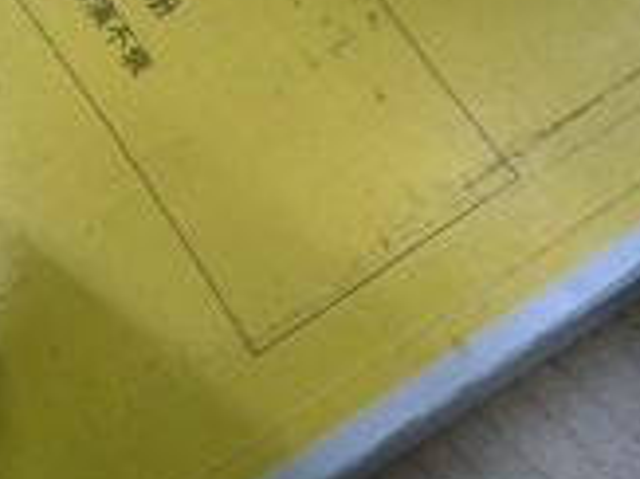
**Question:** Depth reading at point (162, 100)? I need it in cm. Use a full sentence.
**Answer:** From where the picture was taken, point (162, 100) is about 9.6 cm away.

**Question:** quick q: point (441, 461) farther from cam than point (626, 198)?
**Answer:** yes

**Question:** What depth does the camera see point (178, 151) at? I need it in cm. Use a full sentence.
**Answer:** The z-distance from the camera to point (178, 151) is 9.5 cm.

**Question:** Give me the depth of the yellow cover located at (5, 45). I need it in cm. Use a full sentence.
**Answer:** From the viewpoint of this photo, the yellow cover located at (5, 45) is 9.8 cm away.

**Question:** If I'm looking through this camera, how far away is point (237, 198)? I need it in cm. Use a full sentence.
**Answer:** In camera coordinates, point (237, 198) has a depth of 9.3 cm.

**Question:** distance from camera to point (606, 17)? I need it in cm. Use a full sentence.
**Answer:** Looking through the camera, point (606, 17) is about 9.2 cm away.

